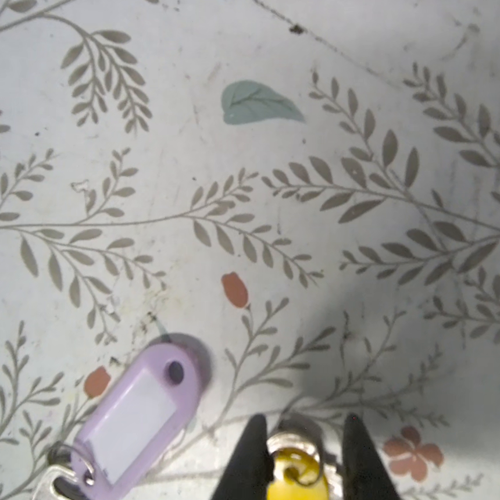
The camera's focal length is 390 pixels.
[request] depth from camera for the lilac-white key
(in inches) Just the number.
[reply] 4.3
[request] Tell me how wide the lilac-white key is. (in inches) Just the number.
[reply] 0.9
